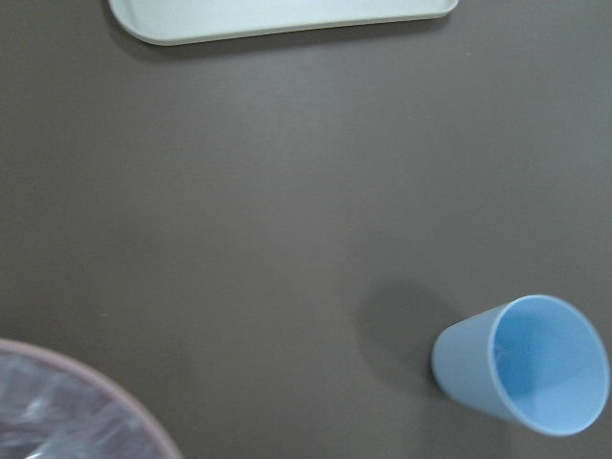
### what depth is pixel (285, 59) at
I'd estimate 35.7 centimetres.

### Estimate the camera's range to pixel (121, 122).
30.9 centimetres.

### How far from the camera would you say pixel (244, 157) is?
Approximately 32.4 centimetres.

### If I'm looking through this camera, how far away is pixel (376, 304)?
It's roughly 31.6 centimetres from the lens.

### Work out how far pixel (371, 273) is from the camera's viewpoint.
32.2 centimetres, roughly.

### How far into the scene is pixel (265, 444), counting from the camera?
Maybe 27.3 centimetres.

